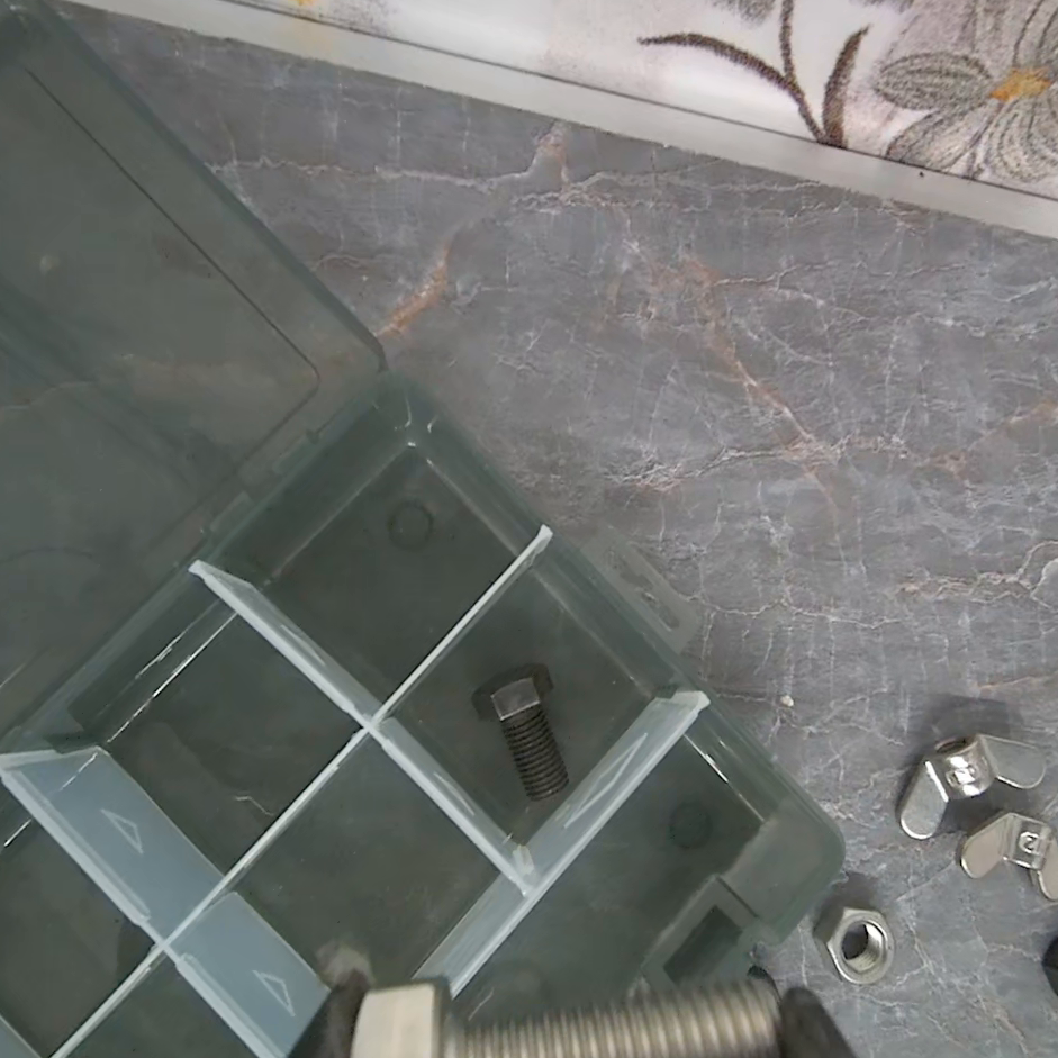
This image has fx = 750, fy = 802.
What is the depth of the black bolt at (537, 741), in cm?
24.6
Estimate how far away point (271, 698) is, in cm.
25.4
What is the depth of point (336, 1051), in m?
0.077
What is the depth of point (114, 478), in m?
0.258
